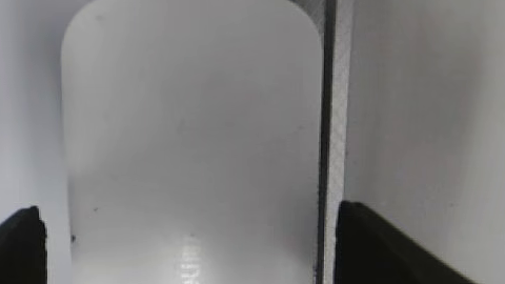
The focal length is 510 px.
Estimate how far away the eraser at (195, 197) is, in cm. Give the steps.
True size ≈ 6.4 cm
Edge pixels: (69, 197), (317, 197)
Size in the image = 317 - 69 = 248 px
Depth = focal length * true size / size in the image = 510 * 6.4 / 248 = 13.2 cm
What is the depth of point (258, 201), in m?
0.134
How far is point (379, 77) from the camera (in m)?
0.160
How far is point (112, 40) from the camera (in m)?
0.128
